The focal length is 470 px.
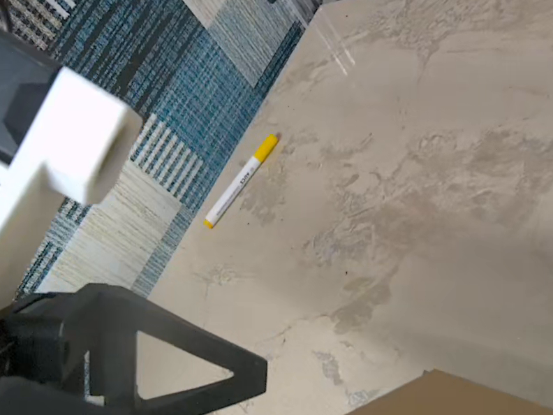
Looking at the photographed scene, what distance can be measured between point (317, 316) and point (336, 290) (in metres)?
0.029

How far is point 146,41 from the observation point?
67.1cm

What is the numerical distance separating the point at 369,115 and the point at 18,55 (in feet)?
1.444

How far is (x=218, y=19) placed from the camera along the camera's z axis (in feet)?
2.402

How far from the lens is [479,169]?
16.09 inches

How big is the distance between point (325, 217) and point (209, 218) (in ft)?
0.596

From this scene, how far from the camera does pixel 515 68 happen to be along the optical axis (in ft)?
1.468

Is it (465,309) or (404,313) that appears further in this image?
(404,313)

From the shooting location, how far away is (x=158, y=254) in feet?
2.312

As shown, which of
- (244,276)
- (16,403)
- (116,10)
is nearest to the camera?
(16,403)

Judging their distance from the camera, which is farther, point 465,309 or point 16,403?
point 465,309

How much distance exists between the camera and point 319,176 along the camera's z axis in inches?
21.13

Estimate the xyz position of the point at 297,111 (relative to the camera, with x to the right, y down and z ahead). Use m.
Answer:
(0.026, -0.113, 0.642)

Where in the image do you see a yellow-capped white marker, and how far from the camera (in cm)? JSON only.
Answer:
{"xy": [241, 179], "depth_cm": 61.5}

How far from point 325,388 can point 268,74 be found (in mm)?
540

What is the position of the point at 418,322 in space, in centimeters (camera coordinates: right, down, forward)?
(11.0, 8.5, 36.1)

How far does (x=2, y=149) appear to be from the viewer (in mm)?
138

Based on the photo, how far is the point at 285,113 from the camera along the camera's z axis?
655 mm
